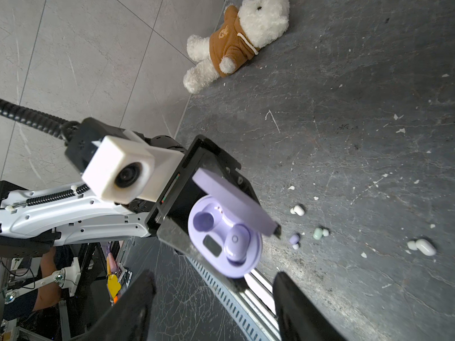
Q: Does the gripper have to shift right to be in line with the lilac charging case at pixel x=228, y=220, which stays put?
A: yes
Q: which way do i move the gripper sideways to line up with the lilac earbud at pixel x=238, y=237?
A: right
